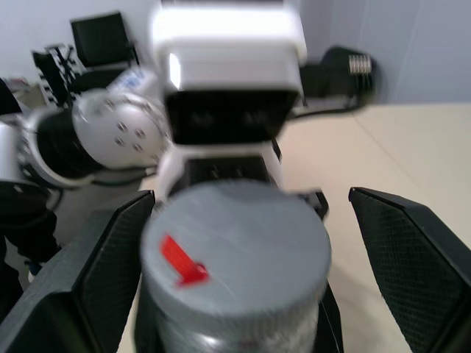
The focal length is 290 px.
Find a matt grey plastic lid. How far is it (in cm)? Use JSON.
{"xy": [259, 239], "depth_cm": 7.0}
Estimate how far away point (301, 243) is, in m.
0.069
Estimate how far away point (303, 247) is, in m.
0.068
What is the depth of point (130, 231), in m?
0.078
